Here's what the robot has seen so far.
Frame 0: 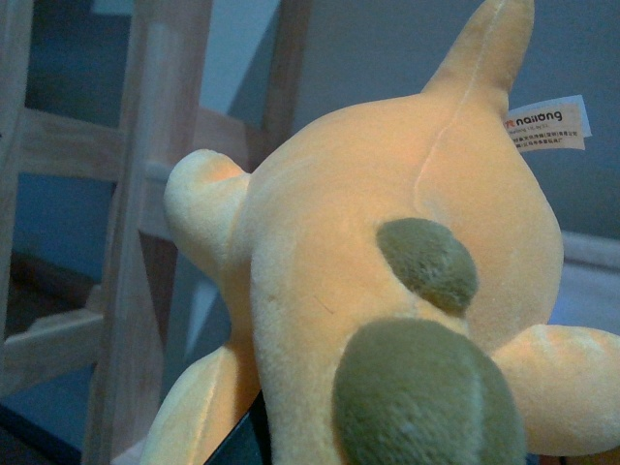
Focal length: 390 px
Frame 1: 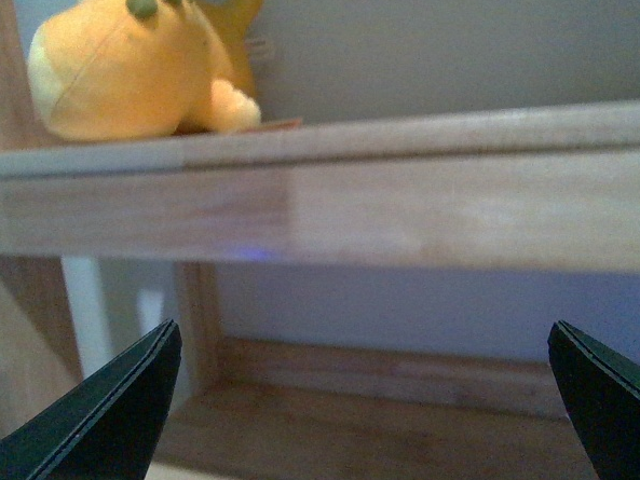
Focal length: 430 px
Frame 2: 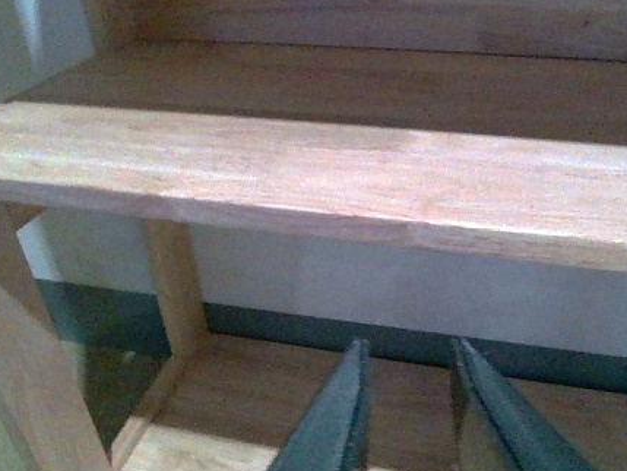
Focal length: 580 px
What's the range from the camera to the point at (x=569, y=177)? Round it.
It's about 12 inches away.
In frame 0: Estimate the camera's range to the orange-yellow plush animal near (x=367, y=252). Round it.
Maybe 3 inches.
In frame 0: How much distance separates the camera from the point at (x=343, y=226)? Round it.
Its depth is about 3 inches.
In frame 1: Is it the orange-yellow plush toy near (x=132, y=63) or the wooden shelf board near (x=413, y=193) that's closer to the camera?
Should be the wooden shelf board.
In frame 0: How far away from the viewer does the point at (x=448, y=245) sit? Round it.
3 inches or so.
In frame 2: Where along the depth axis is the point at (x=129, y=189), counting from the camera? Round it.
About 13 inches.
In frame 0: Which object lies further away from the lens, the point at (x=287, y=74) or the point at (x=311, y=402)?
Farther: the point at (x=287, y=74)
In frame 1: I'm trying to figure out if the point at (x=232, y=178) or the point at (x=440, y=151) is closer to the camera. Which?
That's the point at (x=440, y=151).
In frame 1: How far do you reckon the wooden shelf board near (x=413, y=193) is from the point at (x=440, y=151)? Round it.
1 inch or so.
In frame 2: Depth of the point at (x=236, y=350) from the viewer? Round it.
Around 32 inches.
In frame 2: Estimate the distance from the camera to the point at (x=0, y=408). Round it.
I'd estimate 20 inches.
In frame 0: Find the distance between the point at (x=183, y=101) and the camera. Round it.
I'd estimate 16 inches.
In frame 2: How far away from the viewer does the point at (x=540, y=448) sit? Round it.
That's 3 inches.
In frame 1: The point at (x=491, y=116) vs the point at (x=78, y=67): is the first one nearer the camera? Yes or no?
Yes.
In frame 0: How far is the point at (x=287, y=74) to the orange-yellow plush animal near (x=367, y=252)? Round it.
Close to 23 inches.
